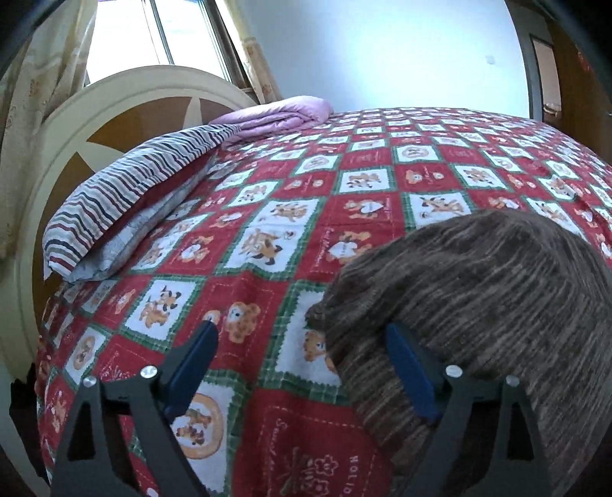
what is distance between the surface at (290, 104) and the folded lilac blanket at pixel (283, 112)
[A] 3.9 inches
[B] 2.7 inches
[C] 1.8 inches
[C] 1.8 inches
Who's closer to the camera, the folded lilac blanket at pixel (283, 112) or the striped pillow at pixel (126, 206)?
[A] the striped pillow
[B] the folded lilac blanket
[A] the striped pillow
Can you tell how far the surface at (357, 289) is from the camera?
[A] 2.2 inches
[B] 1.0 inches
[C] 4.6 inches
[C] 4.6 inches
distance the surface at (357, 289) and the striped pillow at pixel (126, 206)
[A] 15.2 inches
[B] 31.9 inches
[C] 46.3 inches
[D] 22.0 inches
[A] 15.2 inches
Find the distance between the surface at (148, 314) and the camera.
[A] 36.8 inches
[B] 7.9 inches
[C] 17.1 inches
[B] 7.9 inches
